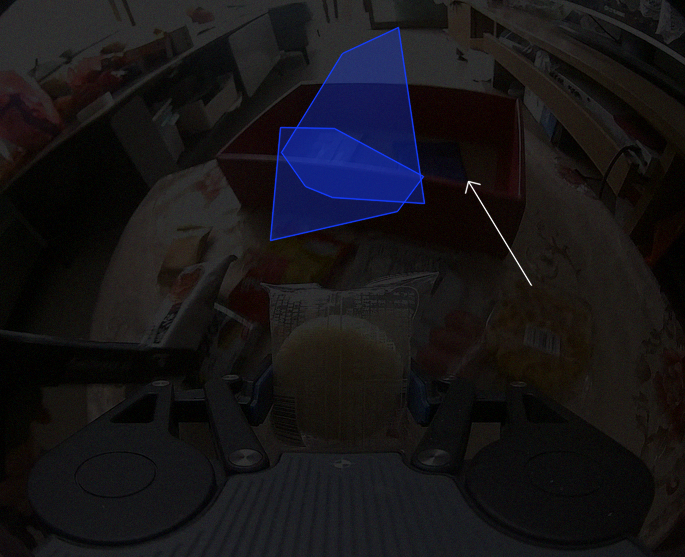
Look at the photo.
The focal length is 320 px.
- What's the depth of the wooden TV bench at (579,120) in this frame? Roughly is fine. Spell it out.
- thirty-three centimetres
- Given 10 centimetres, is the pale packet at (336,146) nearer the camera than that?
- no
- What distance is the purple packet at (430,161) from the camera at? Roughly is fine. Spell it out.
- thirty centimetres
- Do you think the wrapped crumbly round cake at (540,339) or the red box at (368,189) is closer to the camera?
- the wrapped crumbly round cake
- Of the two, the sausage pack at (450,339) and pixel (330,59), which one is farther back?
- pixel (330,59)
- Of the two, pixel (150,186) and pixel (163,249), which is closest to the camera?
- pixel (163,249)
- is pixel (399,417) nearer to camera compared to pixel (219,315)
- yes
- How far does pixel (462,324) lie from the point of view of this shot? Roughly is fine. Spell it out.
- twenty-one centimetres
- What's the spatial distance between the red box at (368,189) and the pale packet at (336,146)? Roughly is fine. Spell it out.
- fourteen centimetres
